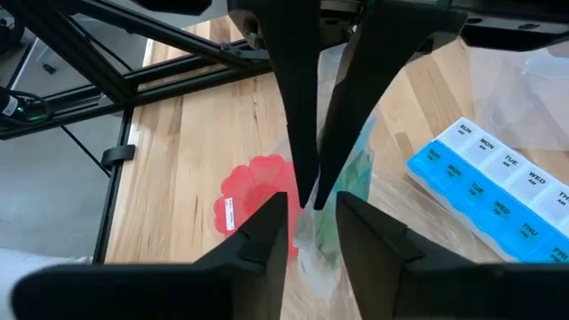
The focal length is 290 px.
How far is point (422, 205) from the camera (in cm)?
32.2
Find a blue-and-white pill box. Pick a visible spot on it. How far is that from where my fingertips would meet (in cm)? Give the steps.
Where the fingertips would meet: pixel (310, 208), depth ≈ 10.9 cm
Blue-and-white pill box: pixel (507, 199), depth ≈ 27.5 cm
Forward = object depth - fingertip depth = 27.5 - 10.9 = 16.6 cm
Right of the fingertips ≈ 20.6 cm
Down from the fingertips ≈ 2.1 cm
Straight-line distance = √(forward² + right² + down²) = √(16.6² + 20.6² + 2.1²) = 26.5 cm
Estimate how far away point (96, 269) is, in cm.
3.5
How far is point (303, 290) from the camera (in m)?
0.311
